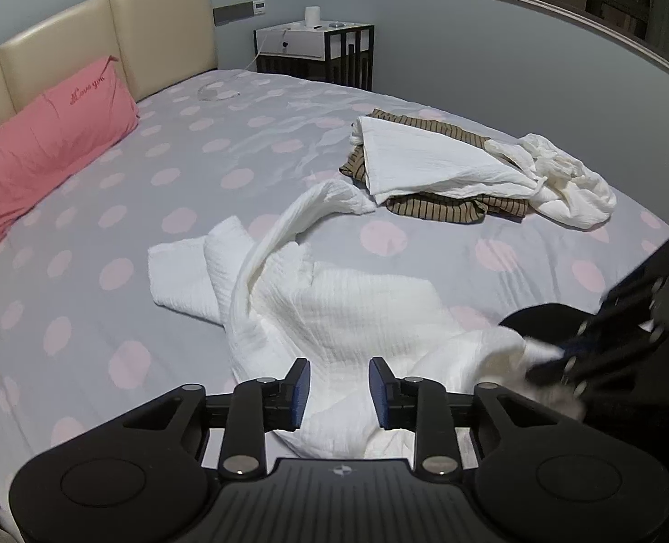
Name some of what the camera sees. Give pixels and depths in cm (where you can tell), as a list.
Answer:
- pink pillow (44,141)
- crumpled white garment (321,300)
- striped brown garment (434,206): 50.5 cm
- folded white cloth (431,158): 53.4 cm

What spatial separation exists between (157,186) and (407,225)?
0.501m

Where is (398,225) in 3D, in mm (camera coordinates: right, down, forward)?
(95, -69, 493)

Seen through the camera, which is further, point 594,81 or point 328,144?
point 594,81

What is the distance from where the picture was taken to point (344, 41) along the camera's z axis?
1312 millimetres

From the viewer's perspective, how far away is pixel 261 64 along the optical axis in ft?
4.930

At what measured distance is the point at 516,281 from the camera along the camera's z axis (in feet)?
1.353

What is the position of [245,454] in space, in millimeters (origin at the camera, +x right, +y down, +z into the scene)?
(-19, 39, 63)

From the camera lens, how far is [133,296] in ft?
1.383

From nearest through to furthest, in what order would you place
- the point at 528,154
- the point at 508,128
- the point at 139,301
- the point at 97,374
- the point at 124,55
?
the point at 97,374 → the point at 139,301 → the point at 528,154 → the point at 124,55 → the point at 508,128

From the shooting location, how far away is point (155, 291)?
42.6 cm

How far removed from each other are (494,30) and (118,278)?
1.604 m

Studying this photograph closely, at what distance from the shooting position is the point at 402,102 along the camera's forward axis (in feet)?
2.844

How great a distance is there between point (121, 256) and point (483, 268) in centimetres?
55.6

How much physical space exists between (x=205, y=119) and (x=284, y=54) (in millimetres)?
841

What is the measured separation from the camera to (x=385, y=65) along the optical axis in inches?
60.12

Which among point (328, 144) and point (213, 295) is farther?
point (328, 144)

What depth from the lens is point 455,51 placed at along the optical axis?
1255 mm
